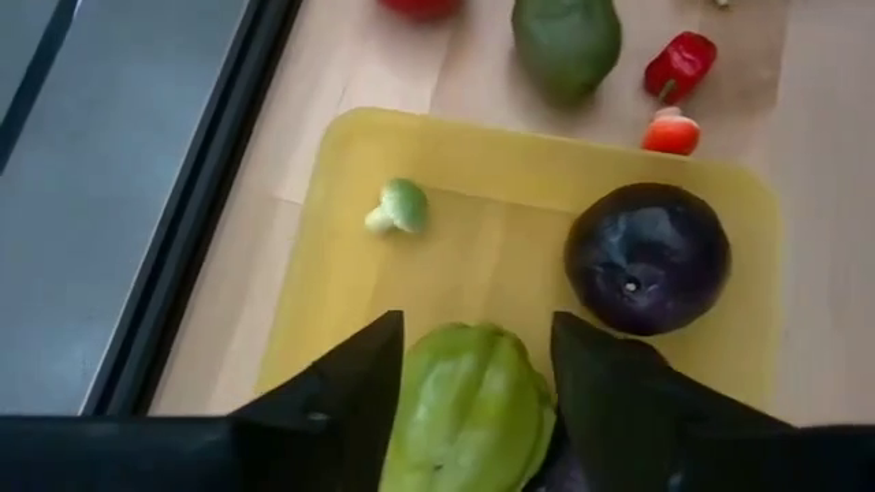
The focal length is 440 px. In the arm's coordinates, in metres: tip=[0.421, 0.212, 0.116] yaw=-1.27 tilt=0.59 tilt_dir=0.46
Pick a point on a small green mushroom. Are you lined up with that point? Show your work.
Small green mushroom: pixel (402, 211)
Spot straight below the gripper: (486, 338)
Error right in the picture ≈ -0.042 m
Error up in the picture ≈ 0.066 m
Picture right, in the arm's axes = (cos(yaw), sin(yaw)) = (cos(-1.27), sin(-1.27)) = (0.296, -0.955)
Picture up, in the arm's axes = (-sin(yaw), cos(yaw)) = (0.955, 0.296)
Move = error right × picture right + error up × picture up = -0.042 × (0.296, -0.955) + 0.066 × (0.955, 0.296) = (0.051, 0.060) m
New position = tip + move = (0.421, 0.212) + (0.051, 0.060) = (0.472, 0.272) m
Distance to move = √(0.051² + 0.060²) = 0.079 m
Lined up (within 0.02 m)? 0.079 ≥ 0.02, so no
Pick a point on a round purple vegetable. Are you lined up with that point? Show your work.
Round purple vegetable: pixel (648, 261)
Spot straight below the gripper: (486, 338)
Error right in the picture ≈ 0.066 m
Error up in the picture ≈ 0.030 m
Picture right, in the arm's axes = (cos(yaw), sin(yaw)) = (cos(-1.27), sin(-1.27)) = (0.296, -0.955)
Picture up, in the arm's axes = (-sin(yaw), cos(yaw)) = (0.955, 0.296)
Move = error right × picture right + error up × picture up = 0.066 × (0.296, -0.955) + 0.030 × (0.955, 0.296) = (0.048, -0.054) m
New position = tip + move = (0.421, 0.212) + (0.048, -0.054) = (0.469, 0.158) m
Distance to move = √(0.048² + (-0.054)²) = 0.072 m
Lined up (within 0.02 m)? 0.072 ≥ 0.02, so no
